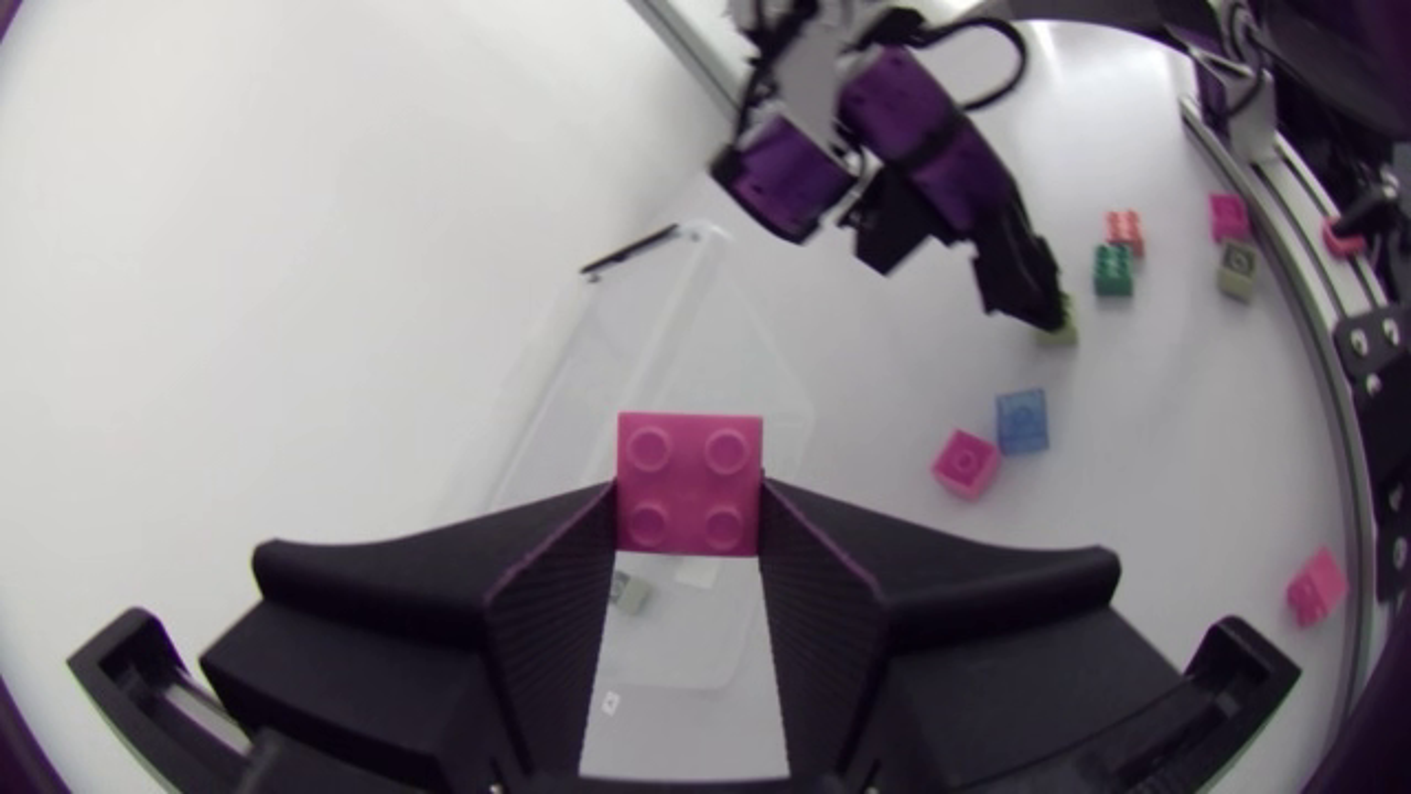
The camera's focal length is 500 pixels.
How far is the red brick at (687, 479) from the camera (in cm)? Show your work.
Actual span: about 3.0 cm
Edges: (684, 555), (690, 416)
Apparent span = sqrt((690 - 684)^2 + (555 - 416)^2) = 139 px
Depth = focal length * actual span / apparent span = 500 * 3.0 / 139 = 10.8 cm
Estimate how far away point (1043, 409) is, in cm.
23.4
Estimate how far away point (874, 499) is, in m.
0.30
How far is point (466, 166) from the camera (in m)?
0.72
